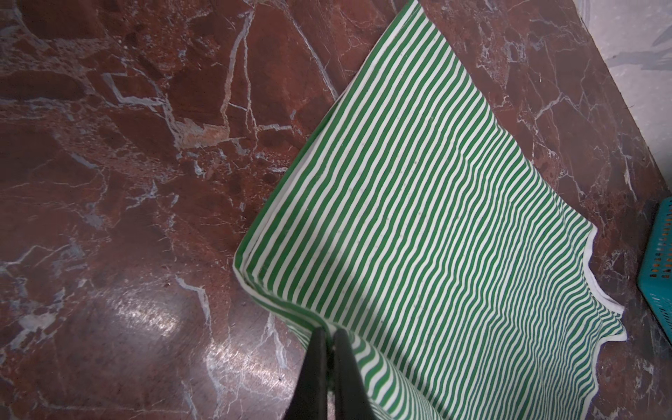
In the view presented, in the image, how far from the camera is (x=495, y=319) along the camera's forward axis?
10.66 inches

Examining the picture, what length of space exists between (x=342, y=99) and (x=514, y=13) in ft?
0.941

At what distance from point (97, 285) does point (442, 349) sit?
0.287 meters

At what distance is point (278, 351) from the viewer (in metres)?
0.182

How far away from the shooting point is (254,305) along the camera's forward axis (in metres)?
0.176

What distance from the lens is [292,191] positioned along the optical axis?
184 mm

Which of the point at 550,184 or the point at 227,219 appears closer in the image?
the point at 227,219

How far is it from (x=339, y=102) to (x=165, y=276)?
0.181 meters

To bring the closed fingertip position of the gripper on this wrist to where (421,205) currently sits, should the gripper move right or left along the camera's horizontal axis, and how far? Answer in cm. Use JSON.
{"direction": "right", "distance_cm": 8.5}

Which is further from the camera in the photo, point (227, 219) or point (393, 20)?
point (393, 20)

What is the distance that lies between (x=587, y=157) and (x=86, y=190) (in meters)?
0.590

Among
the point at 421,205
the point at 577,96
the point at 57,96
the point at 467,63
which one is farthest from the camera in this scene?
the point at 577,96

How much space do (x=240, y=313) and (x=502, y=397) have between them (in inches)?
12.53

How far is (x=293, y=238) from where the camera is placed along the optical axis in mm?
182

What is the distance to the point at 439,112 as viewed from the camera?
0.237 meters

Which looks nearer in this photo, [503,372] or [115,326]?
[115,326]

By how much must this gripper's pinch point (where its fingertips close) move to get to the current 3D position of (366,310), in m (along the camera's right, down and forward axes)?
(0.029, 0.032, 0.111)

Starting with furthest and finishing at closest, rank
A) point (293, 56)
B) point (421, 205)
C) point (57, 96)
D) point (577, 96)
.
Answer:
1. point (577, 96)
2. point (421, 205)
3. point (293, 56)
4. point (57, 96)

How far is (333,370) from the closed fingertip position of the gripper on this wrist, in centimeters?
1.3

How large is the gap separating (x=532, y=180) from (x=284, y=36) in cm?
32.1

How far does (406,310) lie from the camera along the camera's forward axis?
22.2 cm

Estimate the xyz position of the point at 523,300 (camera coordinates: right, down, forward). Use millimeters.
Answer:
(234, 107, 292)

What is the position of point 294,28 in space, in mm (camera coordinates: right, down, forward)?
(-33, -138, 193)

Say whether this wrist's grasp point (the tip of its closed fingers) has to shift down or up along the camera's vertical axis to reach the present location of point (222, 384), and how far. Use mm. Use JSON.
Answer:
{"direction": "down", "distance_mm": 65}

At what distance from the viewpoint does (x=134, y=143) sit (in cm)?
15.1

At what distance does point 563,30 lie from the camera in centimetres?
34.8

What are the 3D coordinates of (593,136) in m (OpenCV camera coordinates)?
(0.413, -0.108, 0.376)
